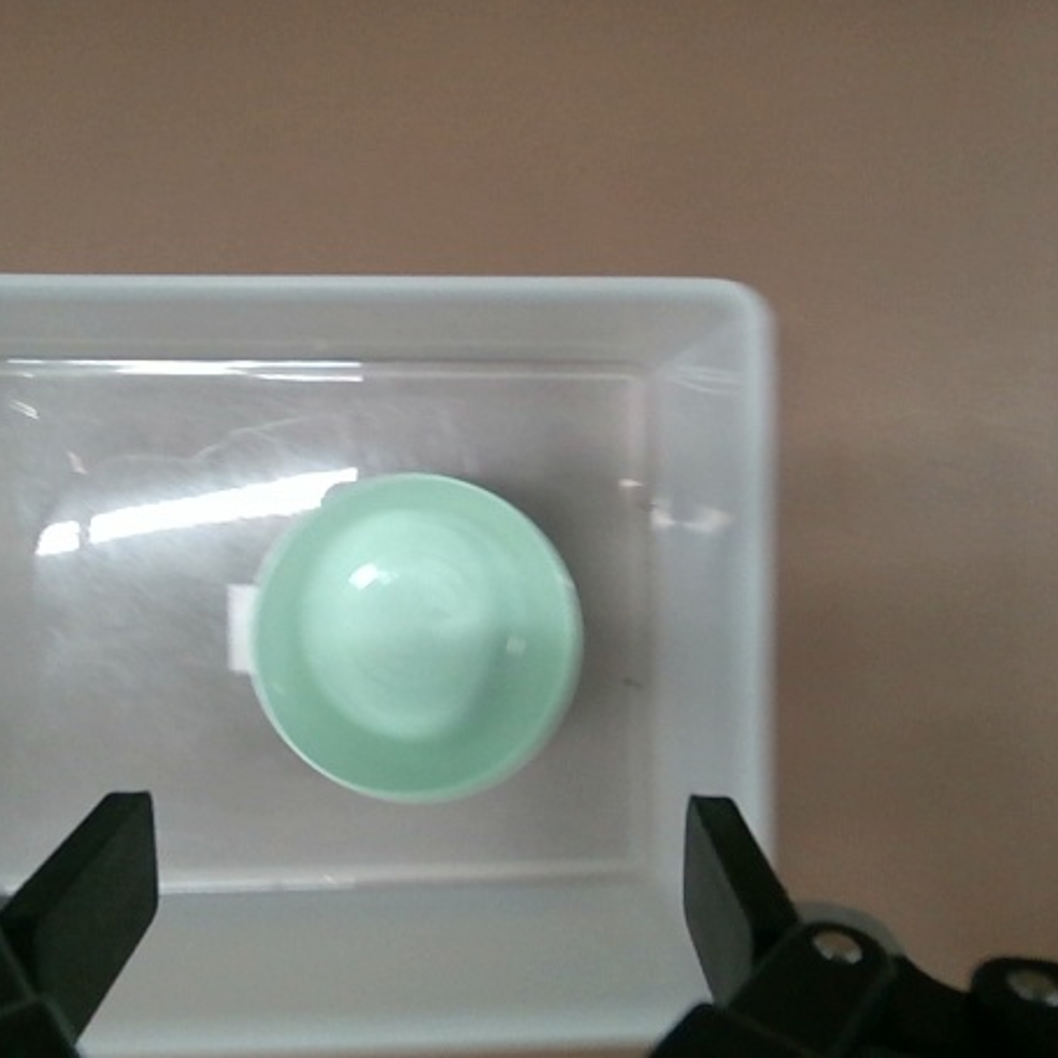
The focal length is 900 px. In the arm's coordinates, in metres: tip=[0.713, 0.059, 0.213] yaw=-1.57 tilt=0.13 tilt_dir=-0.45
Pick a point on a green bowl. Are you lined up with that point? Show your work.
Green bowl: at (417, 635)
Where the gripper would land: (424, 675)
Gap right in the image: about -0.003 m
Gap up in the image: about 0.017 m
Image right, in the arm's axes = (cos(yaw), sin(yaw)) = (cos(-1.57), sin(-1.57)) = (0.001, -1.000)
Image up, in the arm's axes = (-sin(yaw), cos(yaw)) = (1.000, 0.001)
Move = gap right * image right + gap up * image up = -0.003 * (0.001, -1.000) + 0.017 * (1.000, 0.001) = (0.017, 0.003) m
New position = tip + move = (0.713, 0.059) + (0.017, 0.003) = (0.730, 0.062) m
Distance to move = sqrt(0.017^2 + 0.003^2) = 0.017 m
Lined up (within 0.02 m)? 0.017 < 0.02, so yes
